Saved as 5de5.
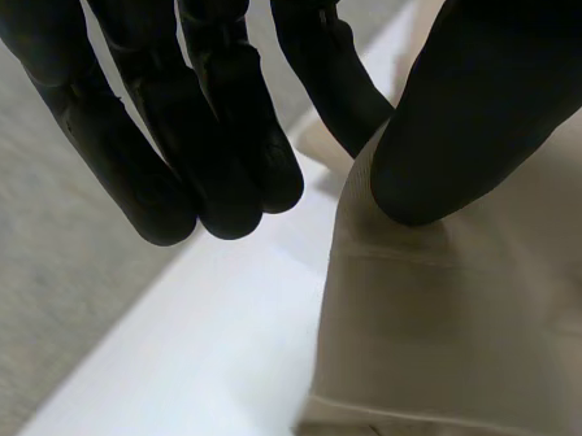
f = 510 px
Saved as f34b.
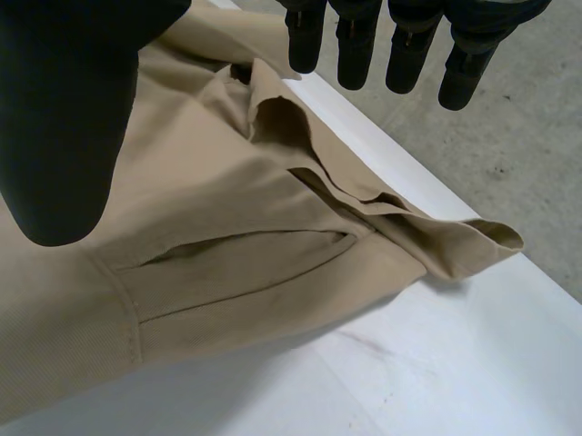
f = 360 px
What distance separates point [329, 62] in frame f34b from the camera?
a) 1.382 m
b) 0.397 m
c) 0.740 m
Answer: c
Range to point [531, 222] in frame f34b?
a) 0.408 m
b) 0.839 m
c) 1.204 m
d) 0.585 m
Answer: d
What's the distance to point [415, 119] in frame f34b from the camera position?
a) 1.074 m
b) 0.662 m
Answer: b
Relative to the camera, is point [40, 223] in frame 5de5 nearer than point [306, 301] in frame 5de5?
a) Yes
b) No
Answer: b
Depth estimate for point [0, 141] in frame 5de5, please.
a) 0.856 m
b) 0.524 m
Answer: b
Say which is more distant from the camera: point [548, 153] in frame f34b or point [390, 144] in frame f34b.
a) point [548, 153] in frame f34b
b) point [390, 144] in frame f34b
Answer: b
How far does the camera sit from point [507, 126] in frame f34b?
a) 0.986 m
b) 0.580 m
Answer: b
